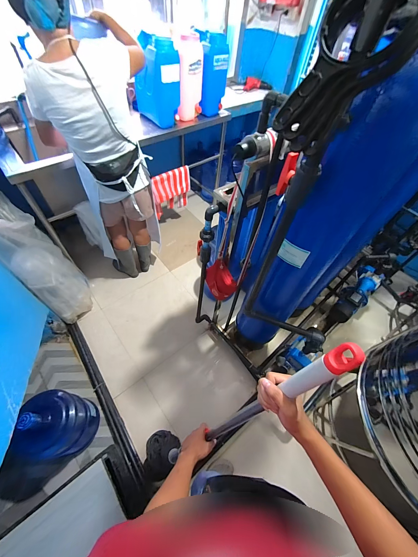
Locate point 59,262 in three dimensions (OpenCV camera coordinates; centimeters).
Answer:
(-84.2, -9.0, 126.2)

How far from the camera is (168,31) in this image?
4.363 ft

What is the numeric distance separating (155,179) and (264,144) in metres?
1.175

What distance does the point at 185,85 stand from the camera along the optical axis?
1366 mm

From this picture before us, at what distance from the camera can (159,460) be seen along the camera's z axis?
1104 millimetres

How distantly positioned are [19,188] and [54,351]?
3.076ft

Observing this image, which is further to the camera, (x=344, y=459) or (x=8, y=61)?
(x=8, y=61)

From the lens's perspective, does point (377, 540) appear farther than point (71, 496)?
No

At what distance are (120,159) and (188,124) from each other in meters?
0.800

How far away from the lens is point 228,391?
4.523ft

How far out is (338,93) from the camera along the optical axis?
1.159 ft

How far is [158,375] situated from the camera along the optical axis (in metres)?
1.386

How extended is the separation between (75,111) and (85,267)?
1.101 metres

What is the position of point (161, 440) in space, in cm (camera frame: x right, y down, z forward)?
(-24.7, 83.7, 115.6)

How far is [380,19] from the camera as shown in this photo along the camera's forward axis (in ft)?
1.046

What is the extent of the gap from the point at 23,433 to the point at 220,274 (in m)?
0.969

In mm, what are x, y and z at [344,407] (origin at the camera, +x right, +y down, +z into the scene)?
(847, 807, 1402)

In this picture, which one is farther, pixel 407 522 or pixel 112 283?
pixel 112 283

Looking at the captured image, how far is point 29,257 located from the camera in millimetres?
1079

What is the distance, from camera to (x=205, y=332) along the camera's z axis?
1.558 meters

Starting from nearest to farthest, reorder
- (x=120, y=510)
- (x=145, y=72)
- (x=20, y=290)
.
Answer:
(x=120, y=510) < (x=20, y=290) < (x=145, y=72)

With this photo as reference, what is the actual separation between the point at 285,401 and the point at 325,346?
1.799 meters

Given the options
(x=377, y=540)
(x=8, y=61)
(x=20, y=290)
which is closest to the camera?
(x=377, y=540)
